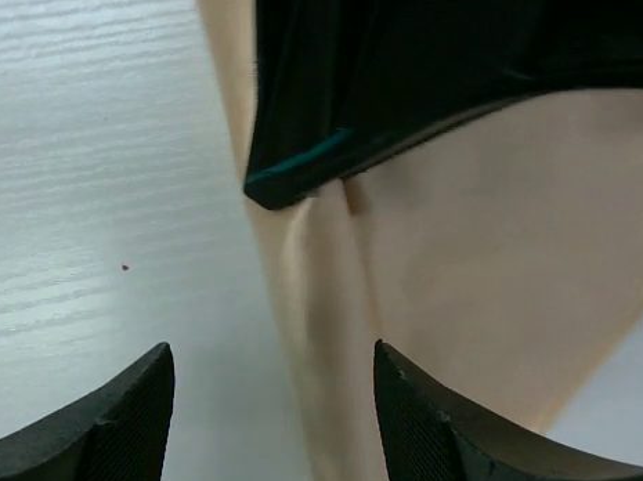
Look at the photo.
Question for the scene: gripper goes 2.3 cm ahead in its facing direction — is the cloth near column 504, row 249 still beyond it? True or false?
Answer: true
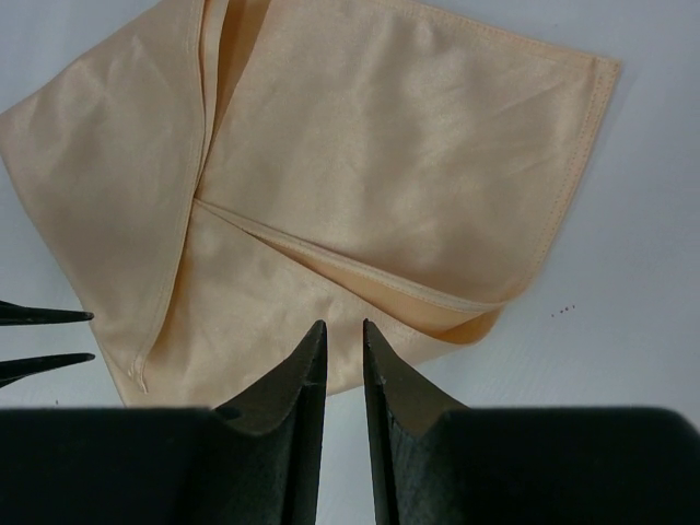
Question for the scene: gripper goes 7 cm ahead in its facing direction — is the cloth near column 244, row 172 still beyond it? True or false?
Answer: true
